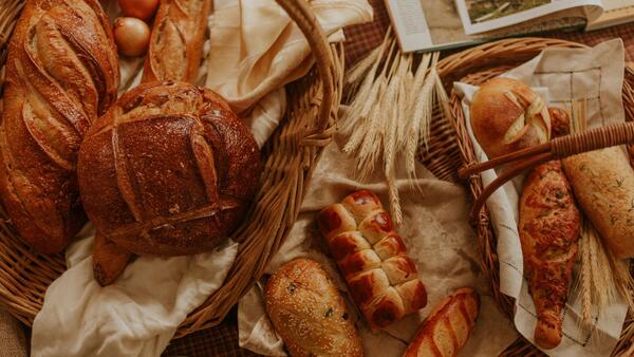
### When you look at this picture and think about how far things are from the camera, which would you say is nearer, the spot at (182, 201) or the spot at (596, 101)? Answer in JSON.
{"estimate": "spot at (182, 201)"}

### Give an estimate of the distance between the onion seen at (131, 36) and the small bread roll seen at (372, 259). Report lengths in meters. Roughly is fine. Answer in JSON.
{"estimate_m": 0.44}

### How far into the scene is the small bread roll seen at (372, 259), counting from the camera, in meters? Roughly is fine. Answer in JSON.
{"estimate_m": 1.18}

### Estimate depth: the onion seen at (131, 36). Report lengths in meters. Roughly is fine. Answer in JSON.
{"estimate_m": 1.22}

### How far is the spot at (90, 6) from me, looking through this camera, in meters? Roughly is fine. Answer in JSON.
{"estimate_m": 1.19}

### How far back from the lens is the spot at (14, 17), in meters? Roughly is fine. Answer in JSON.
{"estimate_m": 1.20}

### I need the actual distance from the spot at (90, 6) to the spot at (596, 101), not the on-screen one. Report lengths in meters. Roughly is fine. Answer in JSON.
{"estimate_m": 0.71}

